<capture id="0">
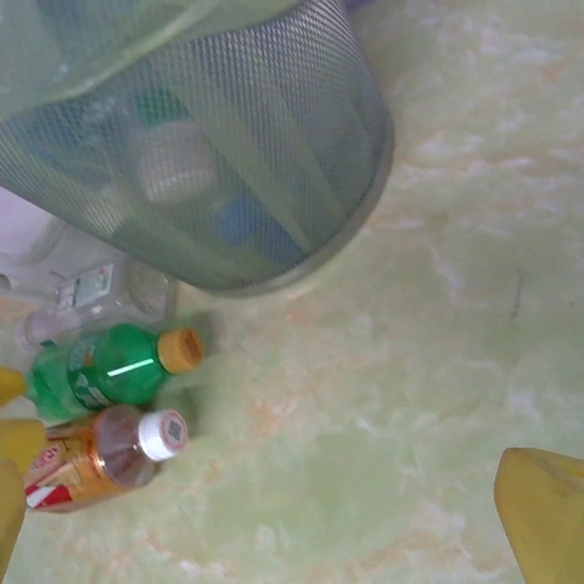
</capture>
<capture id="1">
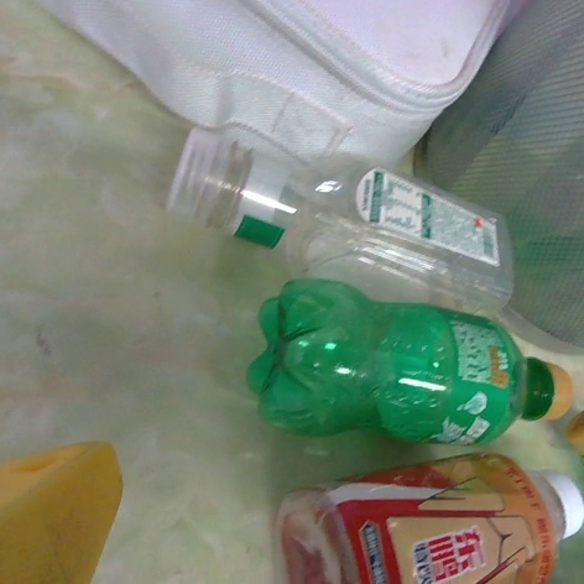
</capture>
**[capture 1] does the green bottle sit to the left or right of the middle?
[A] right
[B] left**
A

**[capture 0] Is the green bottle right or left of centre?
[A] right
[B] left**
B

